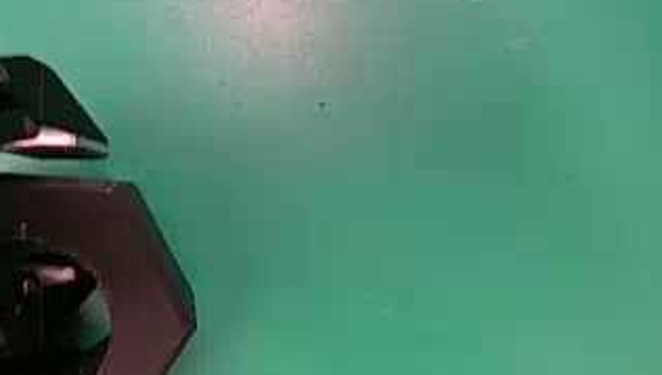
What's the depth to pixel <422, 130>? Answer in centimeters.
Pixel <422, 130> sits about 20.8 centimeters away.
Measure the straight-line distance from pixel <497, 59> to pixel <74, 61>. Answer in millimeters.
Close to 183 millimeters.
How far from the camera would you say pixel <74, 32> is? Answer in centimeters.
Roughly 16.6 centimeters from the viewpoint.
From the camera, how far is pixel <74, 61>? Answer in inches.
It's about 6.5 inches away.
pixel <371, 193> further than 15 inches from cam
No
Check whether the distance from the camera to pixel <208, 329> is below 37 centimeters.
Yes
